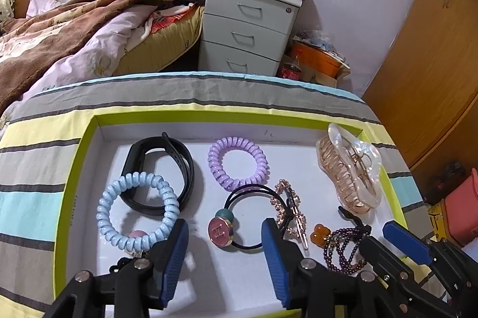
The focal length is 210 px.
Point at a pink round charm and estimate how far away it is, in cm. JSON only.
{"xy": [220, 228], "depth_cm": 13.4}
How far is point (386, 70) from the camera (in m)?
0.84
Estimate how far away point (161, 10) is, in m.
0.64
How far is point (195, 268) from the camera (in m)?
0.13
